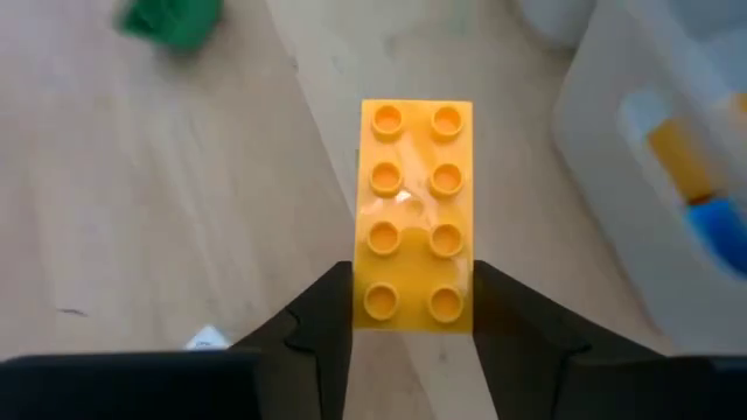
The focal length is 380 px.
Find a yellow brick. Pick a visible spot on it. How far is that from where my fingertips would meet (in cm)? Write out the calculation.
Where the fingertips would meet: at (411, 276), depth ≈ 10.9 cm
Yellow brick: at (413, 210), depth ≈ 9.7 cm
Forward = object depth − fingertip depth = 9.7 − 10.9 = -1.2 cm
Right of the fingertips ≈ -0.1 cm
Down from the fingertips ≈ -1.9 cm
Distance = √(forward² + right² + down²) = √((-1.2)² + (-0.1)² + (-1.9)²) = 2.2 cm
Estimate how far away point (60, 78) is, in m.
0.200
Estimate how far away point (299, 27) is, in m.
0.196
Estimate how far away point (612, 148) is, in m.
0.126
